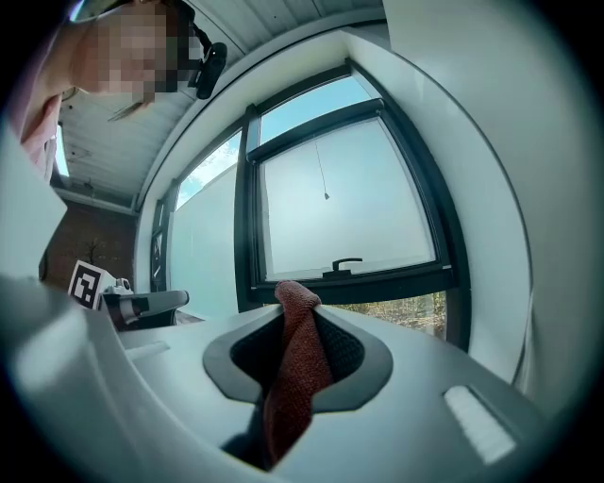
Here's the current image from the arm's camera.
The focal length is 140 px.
camera-nearest of the cloth at pixel <296, 358> and the spot at pixel <305, 229>	the cloth at pixel <296, 358>
more remote of the spot at pixel <348, 292> and the spot at pixel <298, 293>	the spot at pixel <348, 292>
distance camera to the spot at pixel <419, 212>	0.462 m
the spot at pixel <252, 178> camera depth	0.819 m
the cloth at pixel <296, 358> ↔ the spot at pixel <242, 238> distance	0.737 m
the spot at pixel <359, 112> distance from lens	0.570 m
direct distance the spot at pixel <348, 292>–the spot at pixel <419, 212>	0.418 m
the spot at pixel <242, 238> camera distance	0.734 m
